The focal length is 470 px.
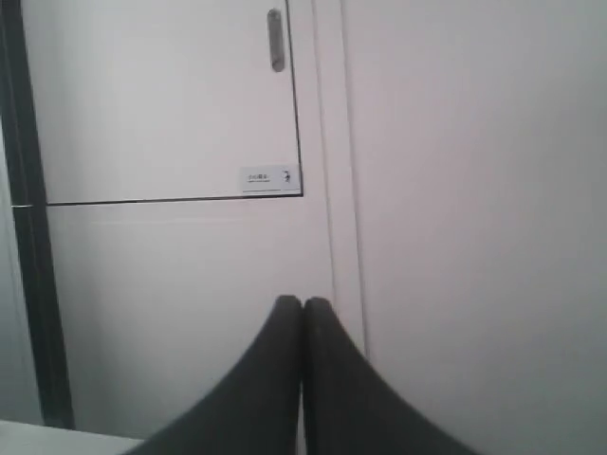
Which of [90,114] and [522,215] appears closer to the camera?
[522,215]

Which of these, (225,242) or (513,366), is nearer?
(513,366)

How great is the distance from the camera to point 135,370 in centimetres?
129.9

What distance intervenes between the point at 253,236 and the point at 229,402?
1082 mm

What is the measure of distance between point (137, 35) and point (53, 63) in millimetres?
257

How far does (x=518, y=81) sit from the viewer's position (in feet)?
3.087

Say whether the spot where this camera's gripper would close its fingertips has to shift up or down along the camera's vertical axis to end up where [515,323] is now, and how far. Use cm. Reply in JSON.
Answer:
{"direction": "down", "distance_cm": 21.2}

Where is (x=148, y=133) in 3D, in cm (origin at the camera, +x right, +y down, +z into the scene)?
(-38.8, -18.9, 118.7)

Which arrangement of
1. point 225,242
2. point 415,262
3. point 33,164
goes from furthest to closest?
point 33,164
point 225,242
point 415,262

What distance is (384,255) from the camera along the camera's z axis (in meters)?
1.064

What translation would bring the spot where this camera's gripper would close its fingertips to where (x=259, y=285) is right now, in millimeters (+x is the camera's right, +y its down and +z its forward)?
(-105, 162, 1040)

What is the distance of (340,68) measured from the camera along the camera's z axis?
1.035 meters

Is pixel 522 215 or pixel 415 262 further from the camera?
pixel 415 262

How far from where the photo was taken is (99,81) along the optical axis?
1202mm

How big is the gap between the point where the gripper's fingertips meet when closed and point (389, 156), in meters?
0.944

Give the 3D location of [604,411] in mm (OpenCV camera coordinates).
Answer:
(614, 415, 954)

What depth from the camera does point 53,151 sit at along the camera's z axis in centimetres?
126.7

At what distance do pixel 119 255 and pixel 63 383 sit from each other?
0.418 meters

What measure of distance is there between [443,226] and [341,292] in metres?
0.280

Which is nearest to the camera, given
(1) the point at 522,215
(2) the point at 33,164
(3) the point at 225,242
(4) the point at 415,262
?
(1) the point at 522,215

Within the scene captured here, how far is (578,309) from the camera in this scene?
0.947 m

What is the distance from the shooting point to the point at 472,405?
1037 millimetres

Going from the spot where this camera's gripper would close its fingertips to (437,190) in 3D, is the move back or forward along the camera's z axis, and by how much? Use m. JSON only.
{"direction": "forward", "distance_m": 0.890}

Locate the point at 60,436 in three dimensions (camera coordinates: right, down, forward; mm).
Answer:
(-413, 391, 806)

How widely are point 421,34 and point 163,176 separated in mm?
698

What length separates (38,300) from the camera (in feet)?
4.156

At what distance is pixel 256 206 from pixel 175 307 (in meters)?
0.361
